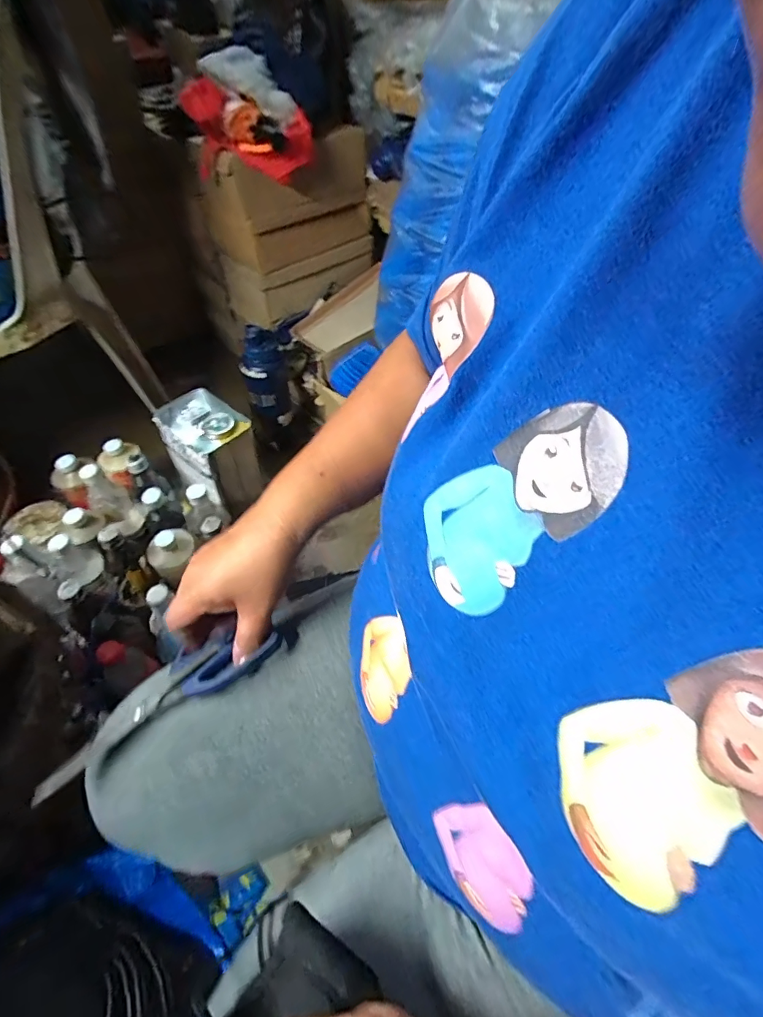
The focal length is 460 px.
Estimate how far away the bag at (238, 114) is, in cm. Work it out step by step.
Opposite edges: (205, 56), (287, 183)
True size ≈ 27.6 cm
Size in pixels = √((287 - 205)² + (183 - 56)²) = 151 px
Distance = focal length × true size / size in pixels = 460 × 27.6 / 151 = 84.1 cm
